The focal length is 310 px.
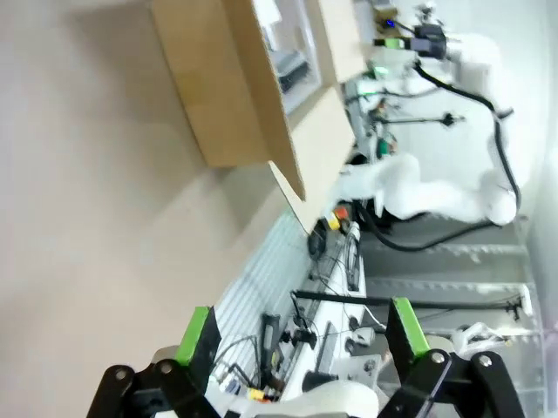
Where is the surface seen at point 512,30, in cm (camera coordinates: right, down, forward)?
(224.2, -193.2, 208.8)

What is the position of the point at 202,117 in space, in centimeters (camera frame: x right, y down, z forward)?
(-10.8, -14.2, 38.6)

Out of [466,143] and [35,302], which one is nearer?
[35,302]

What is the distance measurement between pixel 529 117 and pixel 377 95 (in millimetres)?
2093

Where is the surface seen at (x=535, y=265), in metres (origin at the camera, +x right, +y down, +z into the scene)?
(2.762, 0.441, 2.690)

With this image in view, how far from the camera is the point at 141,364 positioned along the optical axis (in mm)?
333

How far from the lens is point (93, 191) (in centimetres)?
27.9

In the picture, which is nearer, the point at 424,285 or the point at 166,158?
the point at 166,158

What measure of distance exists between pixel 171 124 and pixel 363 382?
104.5cm

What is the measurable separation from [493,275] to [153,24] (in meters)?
3.716

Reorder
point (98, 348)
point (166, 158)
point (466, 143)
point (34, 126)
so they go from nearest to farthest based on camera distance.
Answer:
point (34, 126) → point (98, 348) → point (166, 158) → point (466, 143)

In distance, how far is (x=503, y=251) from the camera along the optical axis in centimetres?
312.1

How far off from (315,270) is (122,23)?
109.4 cm

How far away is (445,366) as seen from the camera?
86 millimetres

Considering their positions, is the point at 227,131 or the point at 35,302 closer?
the point at 35,302

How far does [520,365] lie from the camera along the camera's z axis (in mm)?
2122

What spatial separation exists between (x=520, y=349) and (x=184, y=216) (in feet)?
10.510

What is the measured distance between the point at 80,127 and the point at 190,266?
235mm

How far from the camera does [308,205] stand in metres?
0.480

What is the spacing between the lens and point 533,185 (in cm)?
288.7

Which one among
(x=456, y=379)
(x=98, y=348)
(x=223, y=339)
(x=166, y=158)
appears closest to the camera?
(x=456, y=379)

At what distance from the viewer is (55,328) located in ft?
0.771

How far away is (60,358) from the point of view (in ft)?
0.774
